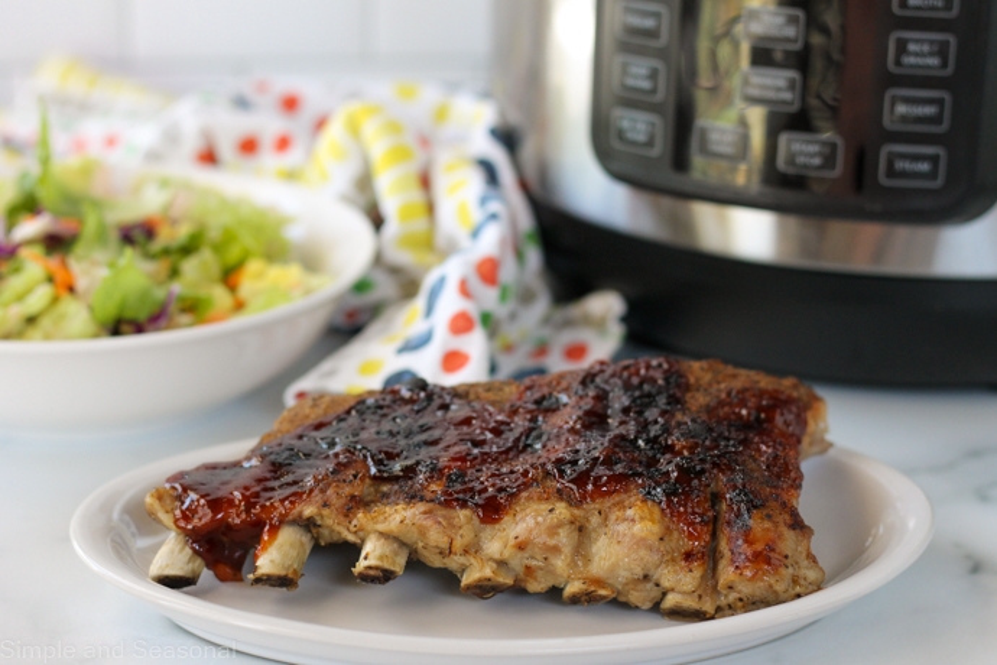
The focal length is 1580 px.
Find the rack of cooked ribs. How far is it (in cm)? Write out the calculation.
Location: (528, 486)
Edge pixels: (146, 503), (799, 480)
Size in the image = √((799 - 146)² + (503 - 480)²) = 653 px
Actual size ≈ 20.1 cm
Distance = focal length · actual size / size in the image = 1580 · 20.1 / 653 = 48.6 cm
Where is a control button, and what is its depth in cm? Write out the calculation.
Location: (922, 54)
Edge pixels: (890, 51), (954, 55)
Size in the image = √((954 - 890)² + (55 - 51)²) = 64 px
Actual size ≈ 2.4 cm
Distance = focal length · actual size / size in the image = 1580 · 2.4 / 64 = 59.2 cm
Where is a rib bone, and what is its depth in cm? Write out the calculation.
Location: (283, 558)
Edge pixels: (263, 584), (305, 529)
Size in the image = √((305 - 263)² + (584 - 529)²) = 69 px
Actual size ≈ 2.1 cm
Distance = focal length · actual size / size in the image = 1580 · 2.1 / 69 = 48.1 cm
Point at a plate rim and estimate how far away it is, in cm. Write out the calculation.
Location: (503, 646)
Edge pixels: (87, 565), (902, 571)
Size in the image = √((902 - 87)² + (571 - 565)²) = 815 px
Actual size ≈ 23.7 cm
Distance = focal length · actual size / size in the image = 1580 · 23.7 / 815 = 45.9 cm
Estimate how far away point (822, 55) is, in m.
0.594
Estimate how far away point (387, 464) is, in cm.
49.8
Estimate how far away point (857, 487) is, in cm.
53.9
